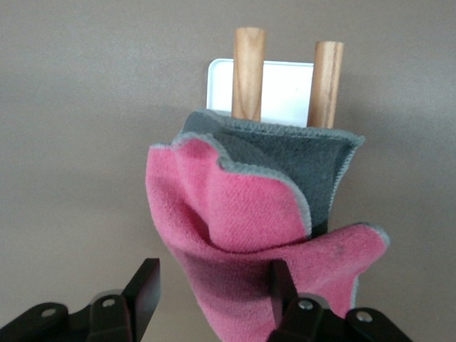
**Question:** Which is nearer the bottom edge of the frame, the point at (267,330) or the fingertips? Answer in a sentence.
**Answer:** The point at (267,330) is closer to the bottom edge than the fingertips.

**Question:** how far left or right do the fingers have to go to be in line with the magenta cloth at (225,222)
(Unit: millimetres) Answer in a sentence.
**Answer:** Measured sideways from the fingers, the position of the magenta cloth is 6 mm to the right.

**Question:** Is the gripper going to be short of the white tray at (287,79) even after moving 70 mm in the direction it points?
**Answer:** Yep.

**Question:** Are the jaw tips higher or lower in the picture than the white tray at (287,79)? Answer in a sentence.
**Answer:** In the picture, the jaw tips appear lower than the white tray at (287,79).

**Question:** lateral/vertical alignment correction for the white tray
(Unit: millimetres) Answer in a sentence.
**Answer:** To point right at the white tray, I need to shift 55 mm to the right and 128 mm up.

